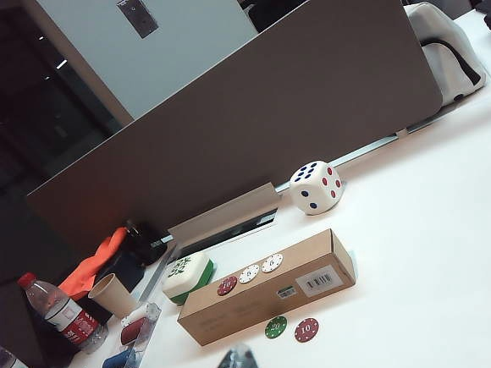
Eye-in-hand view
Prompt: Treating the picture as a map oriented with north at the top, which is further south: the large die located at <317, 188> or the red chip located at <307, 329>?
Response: The red chip

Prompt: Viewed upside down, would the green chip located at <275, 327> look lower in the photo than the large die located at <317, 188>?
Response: No

